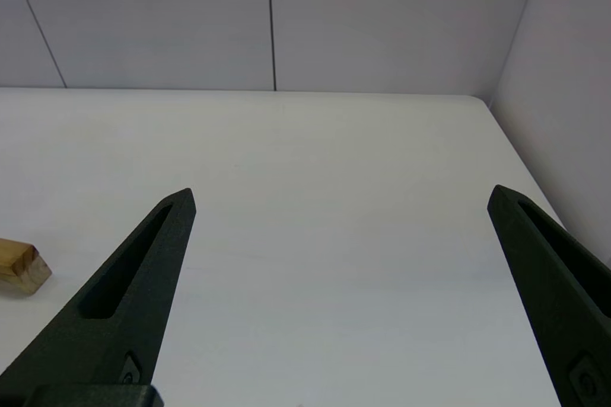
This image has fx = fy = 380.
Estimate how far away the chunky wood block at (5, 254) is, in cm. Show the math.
Real size ≈ 3.8 cm
Endpoints: (1, 279), (8, 239)
Apparent size = sqrt((8 - 1)^2 + (279 - 239)^2) = 41 px
Depth = focal length * real size / apparent size = 380 * 3.8 / 41 = 35.2 cm
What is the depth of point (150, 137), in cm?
58.9
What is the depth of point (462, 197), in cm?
47.6
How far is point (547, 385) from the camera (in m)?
0.299
